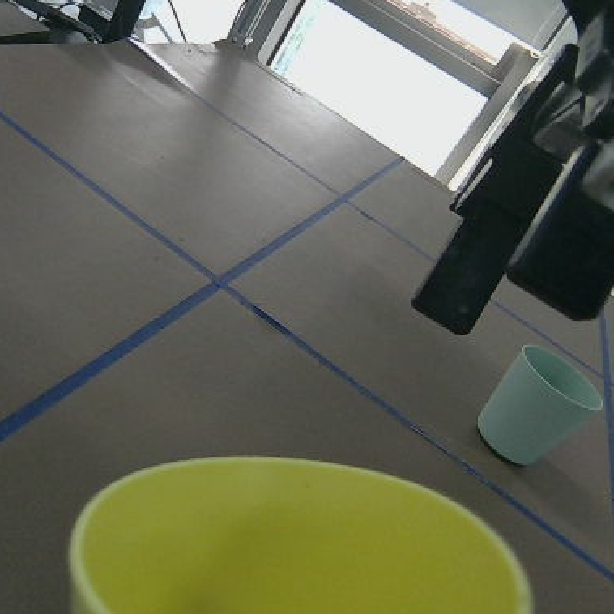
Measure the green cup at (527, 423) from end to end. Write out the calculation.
Real size ≈ 10.2 cm
Edges: (503, 456), (571, 365)
Size in pixels = √((571 − 503)² + (456 − 365)²) = 114 px
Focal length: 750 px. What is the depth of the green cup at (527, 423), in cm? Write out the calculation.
Distance = focal length × real size ÷ size in pixels = 750 × 10.2 ÷ 114 = 67.1 cm
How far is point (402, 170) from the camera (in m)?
1.253
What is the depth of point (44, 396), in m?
0.454
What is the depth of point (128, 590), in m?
0.145
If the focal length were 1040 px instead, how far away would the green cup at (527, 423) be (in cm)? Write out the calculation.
Distance = focal length × real size ÷ size in pixels = 1040 × 10.2 ÷ 114 = 93.1 cm
